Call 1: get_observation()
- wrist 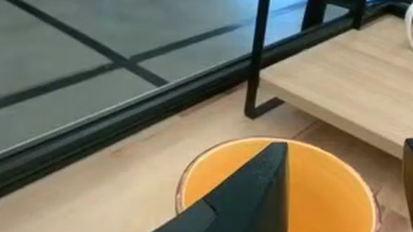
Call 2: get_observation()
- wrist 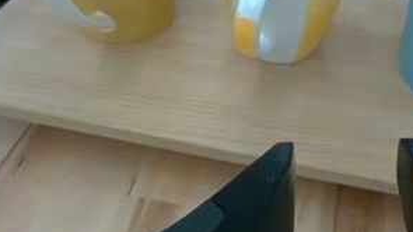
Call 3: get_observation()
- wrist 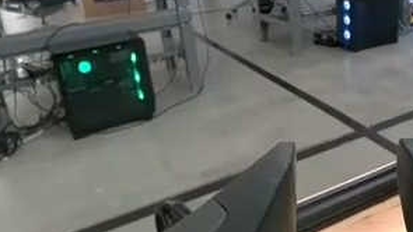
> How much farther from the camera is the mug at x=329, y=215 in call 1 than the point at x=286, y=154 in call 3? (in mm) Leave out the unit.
110
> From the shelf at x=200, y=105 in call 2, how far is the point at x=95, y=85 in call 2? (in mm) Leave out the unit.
73
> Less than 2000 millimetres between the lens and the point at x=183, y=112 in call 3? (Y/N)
N.
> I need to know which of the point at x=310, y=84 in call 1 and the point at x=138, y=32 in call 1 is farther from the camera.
point at x=138, y=32 in call 1
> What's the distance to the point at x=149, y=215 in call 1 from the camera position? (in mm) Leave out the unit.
328
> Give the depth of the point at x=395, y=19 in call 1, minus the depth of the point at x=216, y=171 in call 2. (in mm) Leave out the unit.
380
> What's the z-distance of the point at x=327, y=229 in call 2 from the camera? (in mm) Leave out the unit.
293
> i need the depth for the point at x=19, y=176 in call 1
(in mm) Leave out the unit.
340
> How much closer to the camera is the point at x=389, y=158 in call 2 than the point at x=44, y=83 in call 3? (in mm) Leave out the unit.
2392
